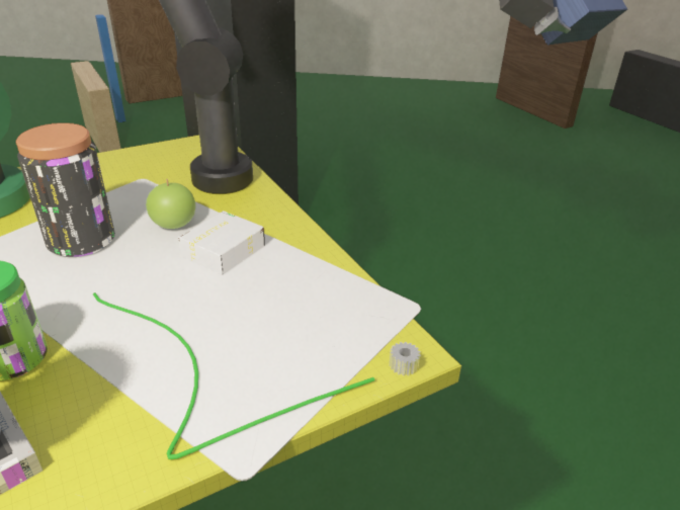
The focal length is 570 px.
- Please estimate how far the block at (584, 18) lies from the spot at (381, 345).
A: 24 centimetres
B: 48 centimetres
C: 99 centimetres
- B
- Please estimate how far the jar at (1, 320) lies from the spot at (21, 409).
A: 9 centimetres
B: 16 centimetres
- A
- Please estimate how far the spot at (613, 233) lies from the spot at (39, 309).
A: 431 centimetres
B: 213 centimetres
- B
